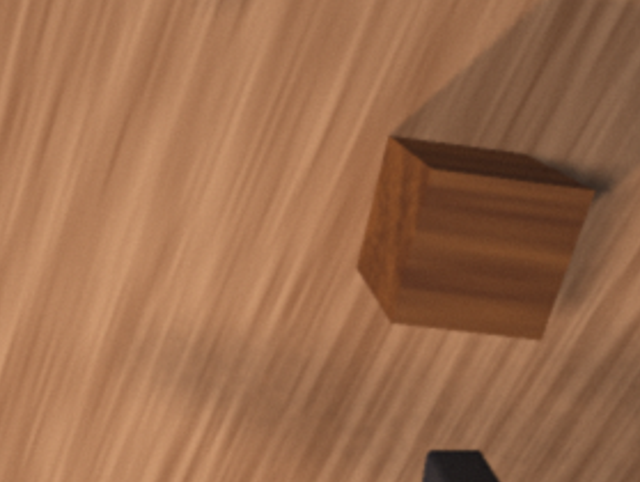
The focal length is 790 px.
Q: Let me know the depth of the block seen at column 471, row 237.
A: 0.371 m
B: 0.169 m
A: B
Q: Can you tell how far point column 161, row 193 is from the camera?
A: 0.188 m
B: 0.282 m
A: A
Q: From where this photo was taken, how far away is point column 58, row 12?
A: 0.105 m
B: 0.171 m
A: B
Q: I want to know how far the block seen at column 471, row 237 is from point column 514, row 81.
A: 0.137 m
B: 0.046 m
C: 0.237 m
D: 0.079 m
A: B
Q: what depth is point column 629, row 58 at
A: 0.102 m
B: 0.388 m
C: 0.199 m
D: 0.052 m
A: C
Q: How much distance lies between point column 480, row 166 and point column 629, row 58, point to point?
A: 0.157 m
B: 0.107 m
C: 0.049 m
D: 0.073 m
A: C
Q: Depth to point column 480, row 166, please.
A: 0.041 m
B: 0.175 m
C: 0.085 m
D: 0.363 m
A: B
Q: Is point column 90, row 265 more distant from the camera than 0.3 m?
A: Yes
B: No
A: B
